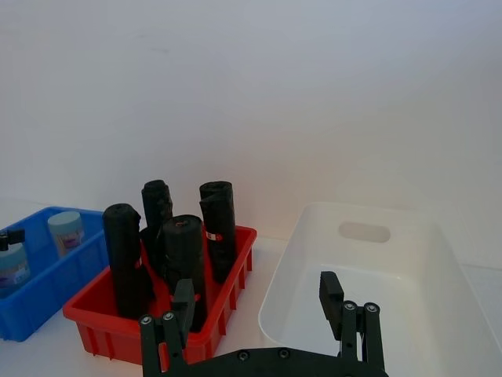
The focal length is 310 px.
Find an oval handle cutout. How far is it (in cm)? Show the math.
Pixel: (354, 231)
Edge pixels: (339, 229), (389, 235)
Size in pixels = sqrt((389 - 339)^2 + (235 - 229)^2) = 50 px
True size: about 7.6 cm
Depth = focal length * true size / size in pixels = 310 * 7.6 / 50 = 47.1 cm
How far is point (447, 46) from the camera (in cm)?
42.0
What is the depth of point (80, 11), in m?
0.553
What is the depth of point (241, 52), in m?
0.502
